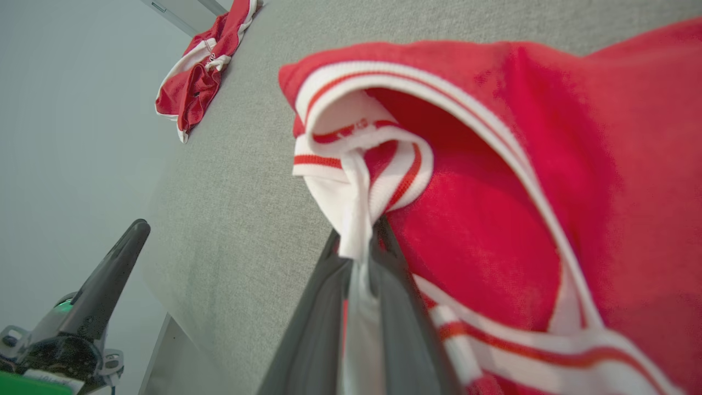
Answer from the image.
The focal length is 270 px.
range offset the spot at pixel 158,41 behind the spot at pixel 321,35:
52.7 cm
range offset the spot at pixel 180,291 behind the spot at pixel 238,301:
6.4 cm
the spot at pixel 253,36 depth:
37.2 cm
